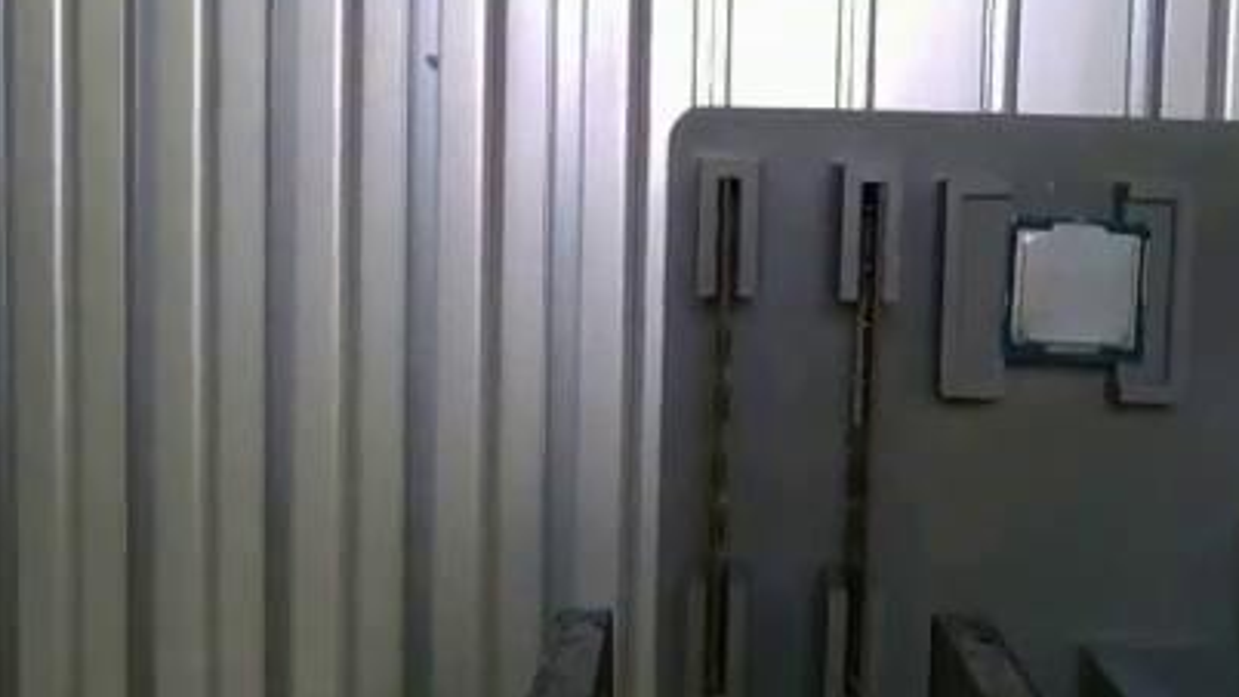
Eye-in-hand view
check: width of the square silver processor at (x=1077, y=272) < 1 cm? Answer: no
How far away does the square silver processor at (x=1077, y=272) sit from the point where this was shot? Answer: 314 mm
